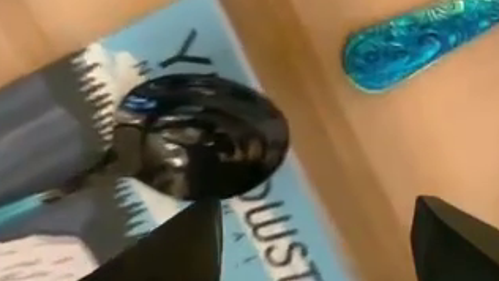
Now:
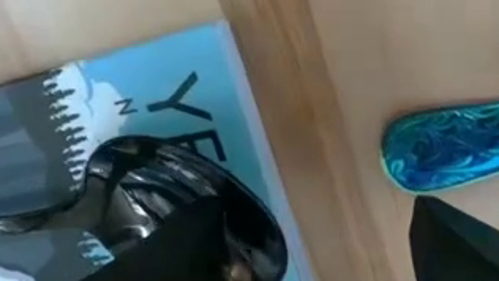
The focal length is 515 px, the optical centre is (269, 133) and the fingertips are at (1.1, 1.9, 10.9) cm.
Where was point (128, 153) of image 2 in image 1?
[162, 96]
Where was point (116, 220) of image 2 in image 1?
[152, 159]
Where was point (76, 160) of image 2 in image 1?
[105, 122]
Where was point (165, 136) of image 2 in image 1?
[187, 73]
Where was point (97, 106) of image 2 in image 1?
[118, 73]
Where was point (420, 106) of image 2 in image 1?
[365, 23]
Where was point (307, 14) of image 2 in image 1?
out of view
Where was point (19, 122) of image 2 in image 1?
[54, 99]
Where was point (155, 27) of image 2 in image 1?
[156, 1]
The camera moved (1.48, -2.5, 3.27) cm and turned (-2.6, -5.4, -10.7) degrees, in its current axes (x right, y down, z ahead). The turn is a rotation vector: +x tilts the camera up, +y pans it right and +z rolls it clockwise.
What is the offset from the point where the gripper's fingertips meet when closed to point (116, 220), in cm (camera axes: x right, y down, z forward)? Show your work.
Same point in image 1: (152, 159)
Lens distortion: small
Without the rotation = (152, 159) rotated by (2.6, 5.4, 10.7) degrees = (201, 118)
Parallax in y = 118 - 220 = -102 px
Pixels from centre = 118 - 133 = -15 px
Depth = (focal length * move down - pixels from centre * move ahead) / parallax = (515 * (-2.5) - (-15) * 3.27) / (-102) = (-1287.5 - (-49.05)) / (-102) = -1238.45 / (-102) = 12.1 cm
Right of the camera = (x - centre x) * depth / focal length = (116 - 269) * 12.1 / 515 = -3.6 cm
Down from the camera = (y - centre y) * depth / focal length = (220 - 133) * 12.1 / 515 = 2.0 cm
From the fingertips = (right, down, depth) - fingertips = (-3.6, 2.0, 12.1) - (1.1, 1.9, 10.9) = (-4.7, 0.1, 1.2) cm
Between the fingers? maybe
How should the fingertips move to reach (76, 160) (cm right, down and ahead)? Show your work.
Same point in image 1: (105, 122)
Lens distortion: small
Without the rotation = (105, 122) rotated by (2.6, 5.4, 10.7) degrees = (163, 74)
Parallax in x = 163 - 76 = 87 px
Pixels from centre = 163 - 269 = -106 px
Depth = (focal length * move right - pixels from centre * move ahead) / parallax = (515 * 1.48 - (-106) * 3.27) / 87 = (762.2 - (-346.62)) / 87 = 1108.82 / 87 = 12.7 cm
Right of the camera = (x - centre x) * depth / focal length = (76 - 269) * 12.7 / 515 = -4.8 cm
Down from the camera = (y - centre y) * depth / focal length = (160 - 133) * 12.7 / 515 = 0.7 cm
From the fingertips = (right, down, depth) - fingertips = (-4.8, 0.7, 12.7) - (1.1, 1.9, 10.9) = (-5.9, -1.2, 1.8) cm
Between the fingers? no
